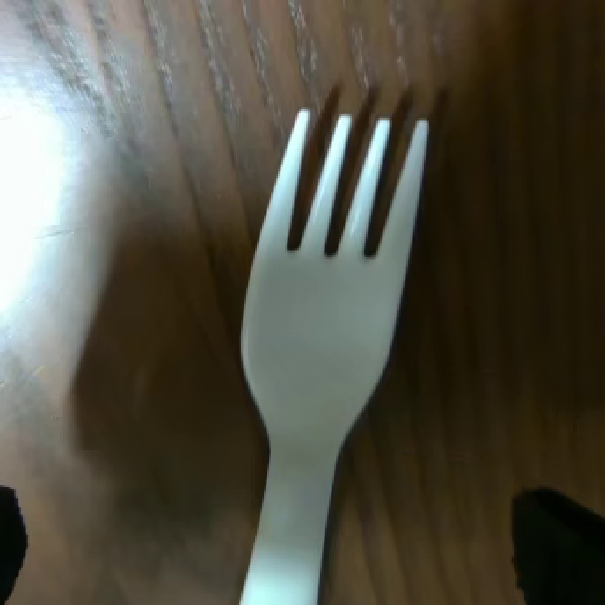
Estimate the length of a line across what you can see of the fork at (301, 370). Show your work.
Physical size ≈ 2.4 cm
Opposite edges: (243, 360), (375, 384)
Apparent size = sqrt((375 - 243)^2 + (384 - 360)^2) = 134 px
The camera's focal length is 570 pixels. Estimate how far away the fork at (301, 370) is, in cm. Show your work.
Depth = focal length * physical size / apparent size = 570 * 2.4 / 134 = 10.2 cm
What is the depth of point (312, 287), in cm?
9.8
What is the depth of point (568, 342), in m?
0.106
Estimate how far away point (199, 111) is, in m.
0.086
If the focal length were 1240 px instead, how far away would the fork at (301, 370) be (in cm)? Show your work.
Depth = focal length * physical size / apparent size = 1240 * 2.4 / 134 = 22.2 cm
